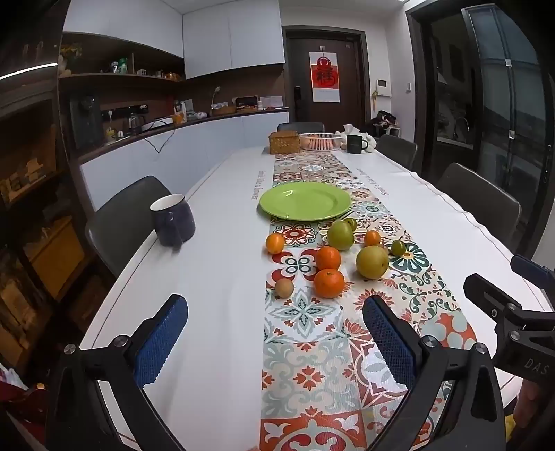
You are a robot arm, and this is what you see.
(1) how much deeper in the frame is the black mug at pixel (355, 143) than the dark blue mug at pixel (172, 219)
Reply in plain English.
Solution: The distance from the camera to the black mug at pixel (355, 143) exceeds that to the dark blue mug at pixel (172, 219) by 61.4 centimeters.
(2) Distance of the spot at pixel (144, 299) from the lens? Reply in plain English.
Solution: Seen from the camera, the spot at pixel (144, 299) lies at a depth of 29.1 centimeters.
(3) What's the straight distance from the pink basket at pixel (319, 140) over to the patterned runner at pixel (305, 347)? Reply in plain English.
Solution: distance from the pink basket at pixel (319, 140) to the patterned runner at pixel (305, 347) is roughly 105.8 centimeters
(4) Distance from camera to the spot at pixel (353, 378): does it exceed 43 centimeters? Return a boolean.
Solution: false
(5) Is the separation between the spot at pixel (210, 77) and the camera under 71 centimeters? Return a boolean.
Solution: false
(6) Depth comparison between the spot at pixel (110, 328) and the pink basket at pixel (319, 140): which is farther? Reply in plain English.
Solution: Comparing how far the spot at pixel (110, 328) and the pink basket at pixel (319, 140) are from the camera, the farther is the pink basket at pixel (319, 140).
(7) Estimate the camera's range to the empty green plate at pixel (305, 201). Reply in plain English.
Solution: Measured from the camera, the empty green plate at pixel (305, 201) is 52.7 centimeters away.
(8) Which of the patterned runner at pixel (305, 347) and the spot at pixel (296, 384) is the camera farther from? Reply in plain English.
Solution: Comparing the spot at pixel (296, 384) and the patterned runner at pixel (305, 347), the more distant object is the patterned runner at pixel (305, 347).
